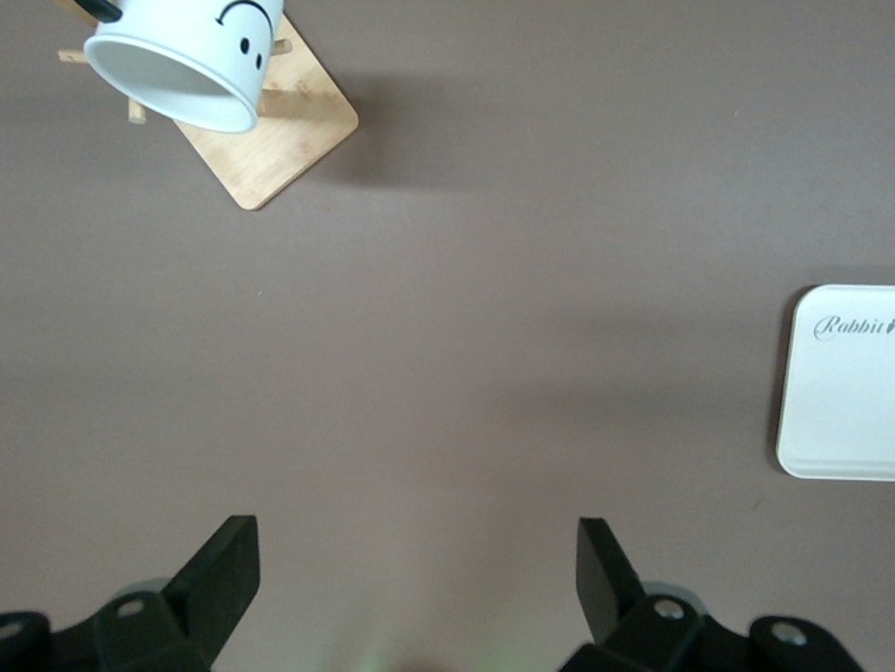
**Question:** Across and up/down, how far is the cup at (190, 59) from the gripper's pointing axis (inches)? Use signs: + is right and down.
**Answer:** [-5.1, -7.9]

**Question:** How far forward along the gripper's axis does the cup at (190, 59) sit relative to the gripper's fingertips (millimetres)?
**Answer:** 138

